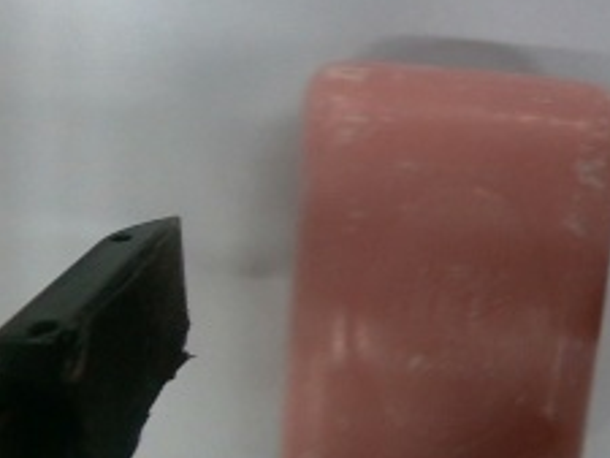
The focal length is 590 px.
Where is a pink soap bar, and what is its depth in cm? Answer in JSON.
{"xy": [451, 296], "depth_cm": 9.1}
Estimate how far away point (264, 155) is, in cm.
11.8
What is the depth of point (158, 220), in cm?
11.6
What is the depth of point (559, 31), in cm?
11.5
